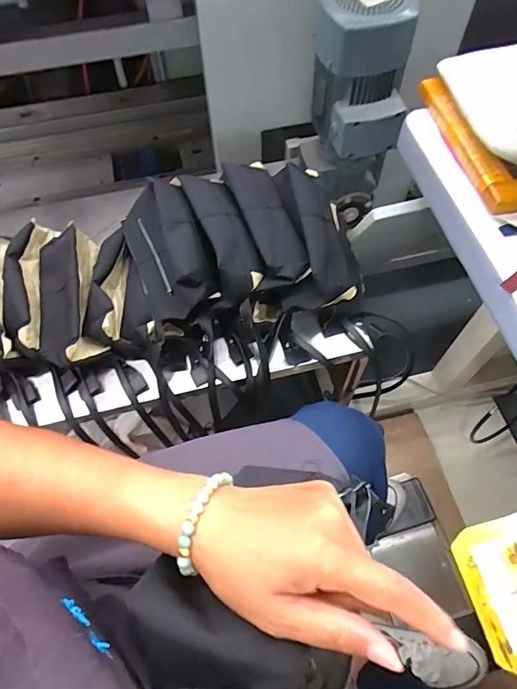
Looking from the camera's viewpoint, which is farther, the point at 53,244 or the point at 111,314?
the point at 53,244

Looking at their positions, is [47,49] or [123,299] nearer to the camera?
[123,299]

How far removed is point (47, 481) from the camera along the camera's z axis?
0.973 ft

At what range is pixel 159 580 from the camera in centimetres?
28.5

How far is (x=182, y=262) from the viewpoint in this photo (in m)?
0.71

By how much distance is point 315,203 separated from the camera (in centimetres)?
71.3

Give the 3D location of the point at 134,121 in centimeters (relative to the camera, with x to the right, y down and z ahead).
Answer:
(-37.7, -67.7, 135.4)

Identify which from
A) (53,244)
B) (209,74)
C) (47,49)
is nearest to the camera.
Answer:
(53,244)

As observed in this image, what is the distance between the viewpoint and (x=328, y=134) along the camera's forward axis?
0.83 metres

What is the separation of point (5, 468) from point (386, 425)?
87.3 centimetres

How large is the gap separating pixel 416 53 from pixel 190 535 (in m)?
0.95

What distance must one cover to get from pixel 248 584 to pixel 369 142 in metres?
0.79

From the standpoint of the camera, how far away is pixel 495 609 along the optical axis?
234 millimetres

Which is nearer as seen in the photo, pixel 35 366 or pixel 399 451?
pixel 35 366

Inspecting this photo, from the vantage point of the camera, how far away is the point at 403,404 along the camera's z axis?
1.04 metres

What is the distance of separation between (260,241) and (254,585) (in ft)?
1.65

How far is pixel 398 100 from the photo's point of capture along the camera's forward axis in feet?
2.57

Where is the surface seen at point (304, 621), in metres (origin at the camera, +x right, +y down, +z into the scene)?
(0.023, 0.139, 0.224)

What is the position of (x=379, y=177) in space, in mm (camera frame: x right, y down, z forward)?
(321, -441, 1178)

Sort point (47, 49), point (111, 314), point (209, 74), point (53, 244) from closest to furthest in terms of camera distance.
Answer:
point (111, 314) → point (53, 244) → point (47, 49) → point (209, 74)

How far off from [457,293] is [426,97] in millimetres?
803

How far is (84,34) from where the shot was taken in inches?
31.19

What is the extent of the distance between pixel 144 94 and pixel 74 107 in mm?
213
